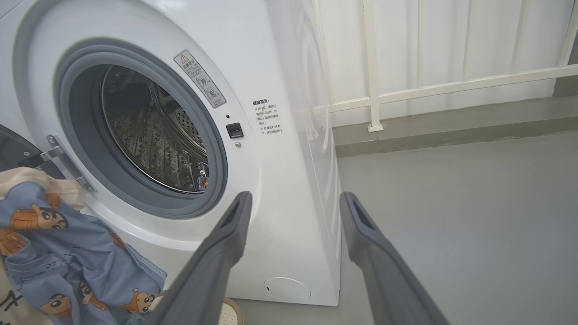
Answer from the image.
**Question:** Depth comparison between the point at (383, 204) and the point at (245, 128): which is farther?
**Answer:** the point at (383, 204)

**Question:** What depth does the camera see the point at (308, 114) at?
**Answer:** 352 millimetres

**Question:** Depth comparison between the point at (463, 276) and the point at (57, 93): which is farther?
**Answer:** the point at (463, 276)

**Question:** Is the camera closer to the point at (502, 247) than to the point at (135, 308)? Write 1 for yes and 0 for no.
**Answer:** 0

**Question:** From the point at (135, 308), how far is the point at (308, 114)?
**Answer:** 367 millimetres

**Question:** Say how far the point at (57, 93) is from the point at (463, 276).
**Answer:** 891 millimetres

